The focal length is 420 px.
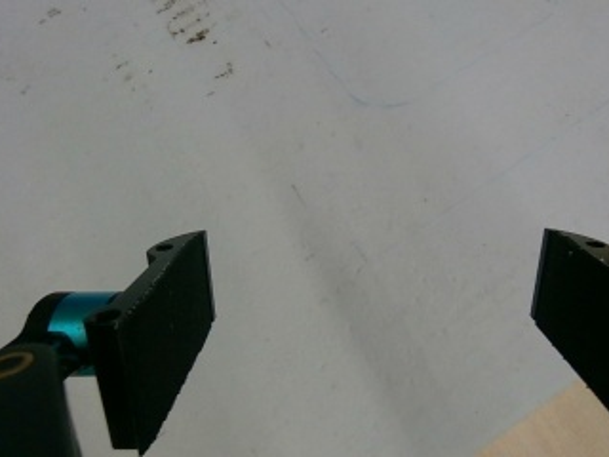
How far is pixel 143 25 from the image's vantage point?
0.947 ft

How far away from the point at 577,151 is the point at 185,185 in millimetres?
252

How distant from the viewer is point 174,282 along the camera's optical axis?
8.4 centimetres

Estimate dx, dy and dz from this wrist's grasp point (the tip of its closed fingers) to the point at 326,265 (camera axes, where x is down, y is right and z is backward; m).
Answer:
(0.016, -0.002, -0.138)

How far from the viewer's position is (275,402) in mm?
236

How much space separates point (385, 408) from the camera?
0.761ft

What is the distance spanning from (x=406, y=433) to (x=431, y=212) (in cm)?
12.9

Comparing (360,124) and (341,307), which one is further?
(360,124)

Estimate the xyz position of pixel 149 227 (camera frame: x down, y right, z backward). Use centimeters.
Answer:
(-0.1, -9.5, -26.0)

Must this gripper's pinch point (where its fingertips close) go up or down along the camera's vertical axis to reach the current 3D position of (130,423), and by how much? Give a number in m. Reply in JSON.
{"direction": "down", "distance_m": 0.025}

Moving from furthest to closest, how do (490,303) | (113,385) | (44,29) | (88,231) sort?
(44,29) > (88,231) > (490,303) > (113,385)

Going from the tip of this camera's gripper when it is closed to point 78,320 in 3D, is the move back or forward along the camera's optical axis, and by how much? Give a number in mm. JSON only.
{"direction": "back", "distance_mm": 36}

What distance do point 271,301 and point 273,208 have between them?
57 millimetres

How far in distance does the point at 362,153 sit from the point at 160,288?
20.4 centimetres

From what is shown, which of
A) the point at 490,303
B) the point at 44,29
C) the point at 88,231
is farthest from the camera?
the point at 44,29

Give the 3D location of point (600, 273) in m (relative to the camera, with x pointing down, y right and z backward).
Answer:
(0.009, 0.058, -0.077)

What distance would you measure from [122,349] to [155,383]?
0.043 feet

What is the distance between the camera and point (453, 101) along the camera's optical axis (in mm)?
266

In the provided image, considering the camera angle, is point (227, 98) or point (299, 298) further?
point (227, 98)

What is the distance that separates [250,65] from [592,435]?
0.307 m

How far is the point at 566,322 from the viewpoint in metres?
0.087

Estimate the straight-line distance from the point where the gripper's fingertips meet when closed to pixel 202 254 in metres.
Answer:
0.041

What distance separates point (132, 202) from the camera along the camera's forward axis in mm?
264

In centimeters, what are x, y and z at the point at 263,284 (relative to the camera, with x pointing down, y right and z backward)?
(3.4, -2.4, -25.0)

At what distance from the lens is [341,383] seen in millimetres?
236

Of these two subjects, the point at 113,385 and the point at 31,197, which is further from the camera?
the point at 31,197

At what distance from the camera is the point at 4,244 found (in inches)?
10.39
